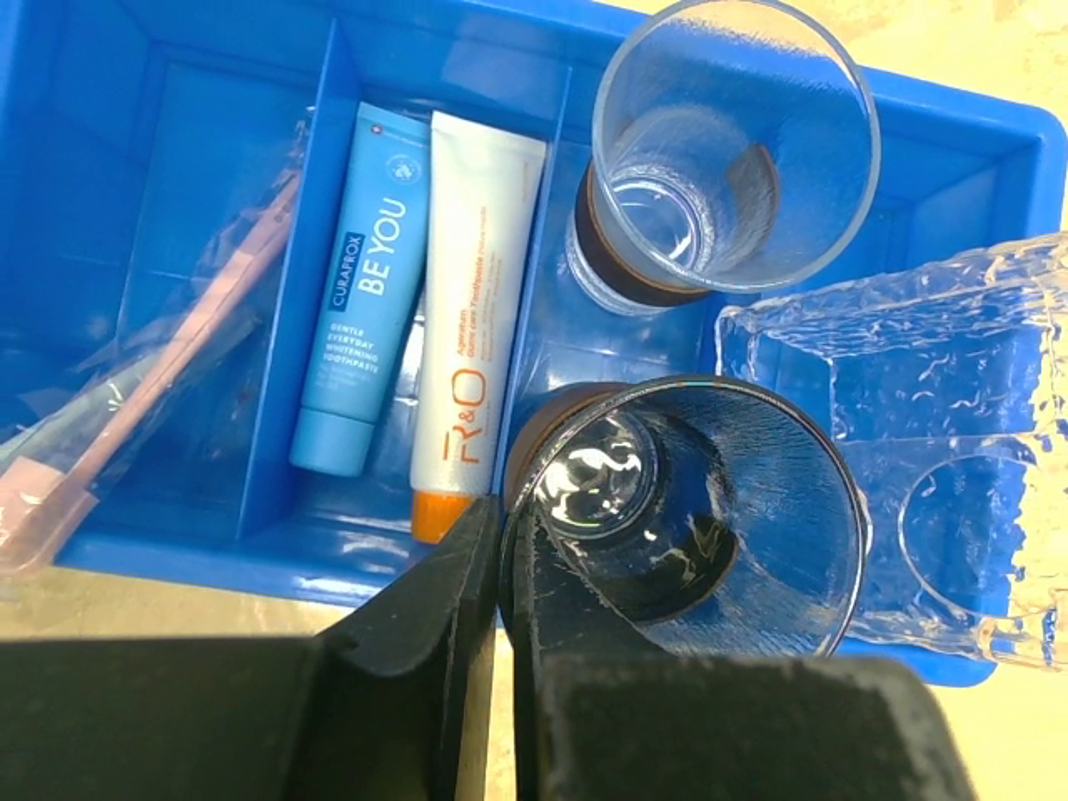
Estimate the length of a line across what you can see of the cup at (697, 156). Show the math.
Physical size ≈ 8.1 cm
Edges: (591, 156), (878, 156)
Apparent size = 878 - 591 = 287 px
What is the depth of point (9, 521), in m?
0.164
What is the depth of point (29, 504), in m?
0.167
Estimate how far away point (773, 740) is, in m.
0.031
